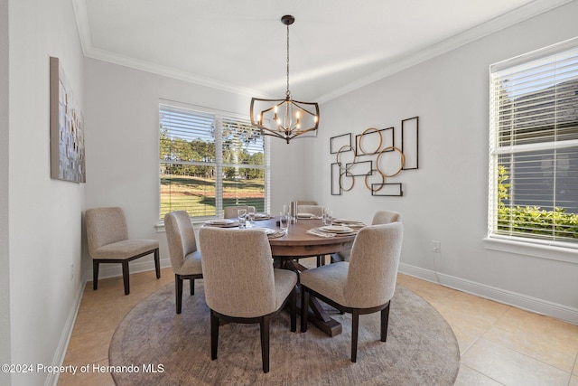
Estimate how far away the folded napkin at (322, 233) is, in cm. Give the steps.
Edge pixels: (307, 230), (334, 236)
Physical span ≈ 20.6 cm
Span in pixels = sqrt((334 - 307)^2 + (236 - 230)^2) = 28 px
Focal length ≈ 250 px
Distance from the camera = focal length * physical span / span in pixels = 250 * 20.6 / 28 = 183.9 cm
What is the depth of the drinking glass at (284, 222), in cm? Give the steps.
Edge pixels: (285, 211), (284, 233)
Physical span ≈ 20.8 cm
Span in pixels = sqrt((285 - 284)^2 + (233 - 211)^2) = 22 px
Distance from the camera = focal length * physical span / span in pixels = 250 * 20.8 / 22 = 236.4 cm
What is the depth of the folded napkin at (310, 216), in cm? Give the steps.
Edge pixels: (297, 217), (321, 217)
Physical span ≈ 27.2 cm
Span in pixels = 321 - 297 = 24 px
Distance from the camera = focal length * physical span / span in pixels = 250 * 27.2 / 24 = 283.3 cm
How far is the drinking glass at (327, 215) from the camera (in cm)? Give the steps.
Edge pixels: (326, 206), (327, 225)
Physical span ≈ 18.0 cm
Span in pixels = sqrt((327 - 326)^2 + (225 - 206)^2) = 19 px
Distance from the camera = focal length * physical span / span in pixels = 250 * 18.0 / 19 = 236.8 cm
